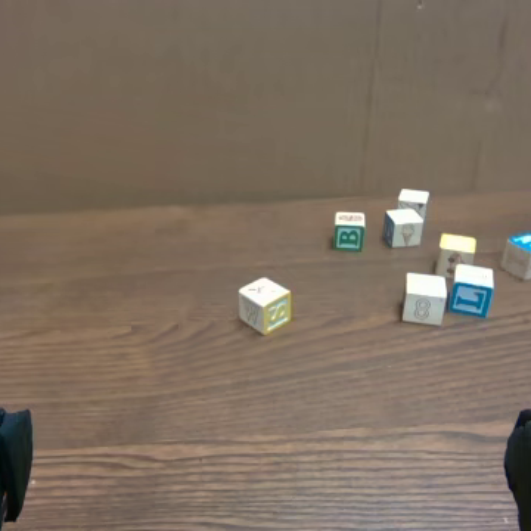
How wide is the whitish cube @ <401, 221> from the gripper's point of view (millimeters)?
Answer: 38 mm
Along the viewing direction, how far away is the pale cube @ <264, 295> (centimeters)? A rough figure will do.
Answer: 38 cm
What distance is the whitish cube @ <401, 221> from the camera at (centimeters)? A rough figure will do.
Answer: 48 cm
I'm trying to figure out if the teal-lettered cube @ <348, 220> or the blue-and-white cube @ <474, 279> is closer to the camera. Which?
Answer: the blue-and-white cube
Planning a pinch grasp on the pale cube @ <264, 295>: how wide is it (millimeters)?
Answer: 41 mm
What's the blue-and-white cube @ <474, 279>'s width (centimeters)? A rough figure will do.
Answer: 3 cm
